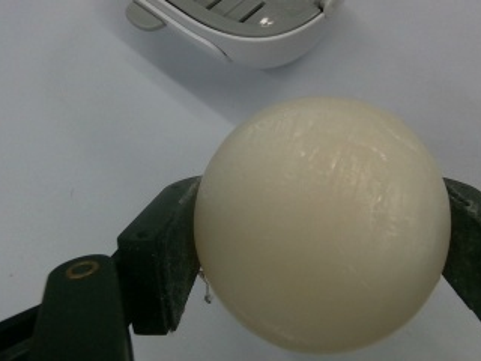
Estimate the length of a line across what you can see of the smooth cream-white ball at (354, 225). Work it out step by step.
Actual span ≈ 6.4 cm
Opposite edges: (194, 225), (450, 225)
Span in pixels = 450 − 194 = 256 px
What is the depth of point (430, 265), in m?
0.077
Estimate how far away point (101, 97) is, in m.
0.189
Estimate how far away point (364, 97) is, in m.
0.173
